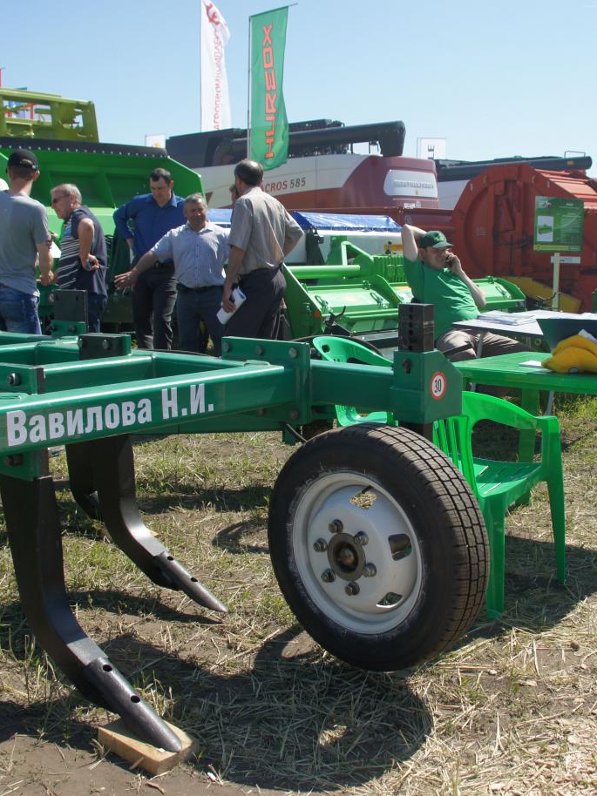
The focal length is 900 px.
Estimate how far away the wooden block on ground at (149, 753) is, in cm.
213.7
